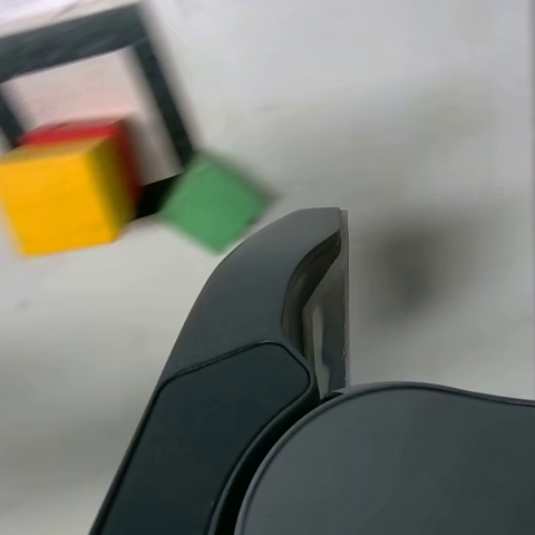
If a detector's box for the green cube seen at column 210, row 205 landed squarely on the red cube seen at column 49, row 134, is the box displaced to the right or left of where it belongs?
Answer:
left
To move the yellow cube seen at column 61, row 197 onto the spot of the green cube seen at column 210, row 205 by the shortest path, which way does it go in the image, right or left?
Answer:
right
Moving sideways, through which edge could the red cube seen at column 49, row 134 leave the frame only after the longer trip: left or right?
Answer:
right
